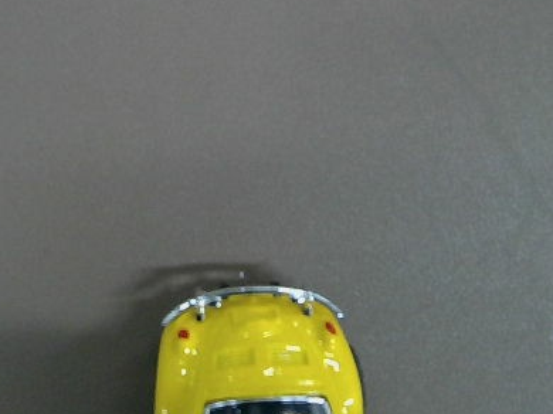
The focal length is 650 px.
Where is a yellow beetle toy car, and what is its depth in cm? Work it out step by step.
Location: (258, 409)
Edge pixels: (155, 397), (362, 397)
Apparent size = 362 - 155 = 207 px
Real size ≈ 4.1 cm
Distance from the camera = focal length * real size / apparent size = 650 * 4.1 / 207 = 12.9 cm
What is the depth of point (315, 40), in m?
0.162
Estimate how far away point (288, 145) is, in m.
0.164
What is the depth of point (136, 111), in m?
0.161
